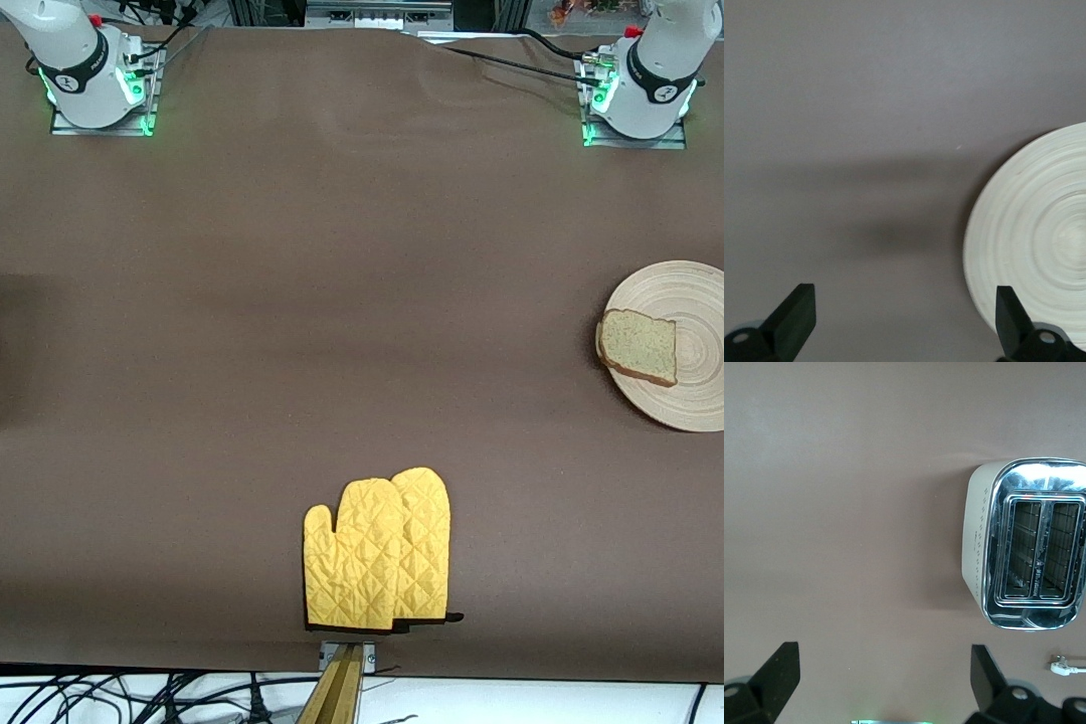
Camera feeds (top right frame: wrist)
Q: Approach-axis distance from fingertips to the plate located at [1043, 235], please.
A: approx. 20.6 centimeters
Q: Checking alignment with the plate located at [1043, 235]: does the arm go left or right?
A: right
